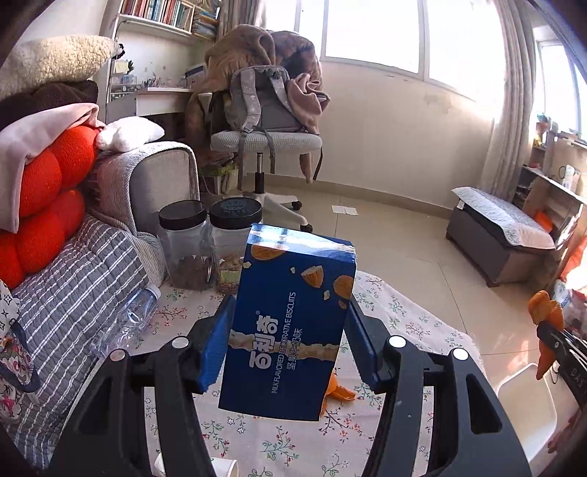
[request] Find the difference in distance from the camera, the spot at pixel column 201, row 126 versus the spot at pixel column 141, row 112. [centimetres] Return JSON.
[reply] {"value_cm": 30.2}
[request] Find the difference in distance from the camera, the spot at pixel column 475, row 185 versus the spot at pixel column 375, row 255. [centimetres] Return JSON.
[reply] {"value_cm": 32.1}
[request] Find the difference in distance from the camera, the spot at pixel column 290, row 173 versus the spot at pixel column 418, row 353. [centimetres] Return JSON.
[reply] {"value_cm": 173.9}
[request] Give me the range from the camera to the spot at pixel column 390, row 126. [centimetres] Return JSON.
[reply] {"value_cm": 140.8}
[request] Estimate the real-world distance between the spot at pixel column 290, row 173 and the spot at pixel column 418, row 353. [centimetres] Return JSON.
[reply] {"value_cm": 184.4}
